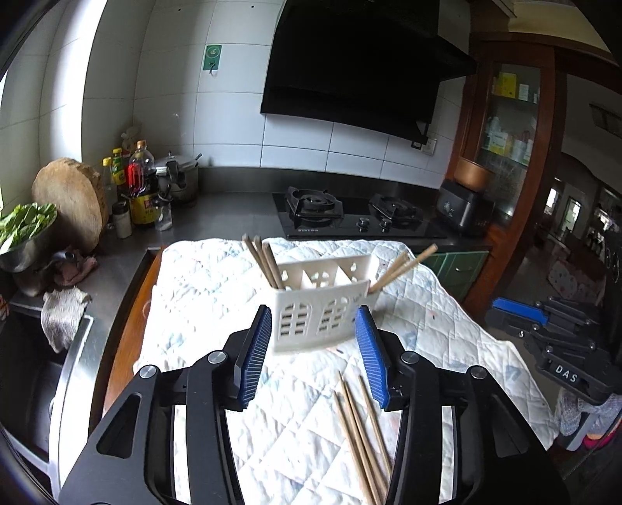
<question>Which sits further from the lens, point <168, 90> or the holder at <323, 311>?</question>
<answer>The more distant is point <168, 90>.</answer>
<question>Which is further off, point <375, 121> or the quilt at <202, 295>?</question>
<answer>The farther one is point <375, 121>.</answer>
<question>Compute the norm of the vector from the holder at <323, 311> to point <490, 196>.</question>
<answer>Approximately 1.304 m.</answer>
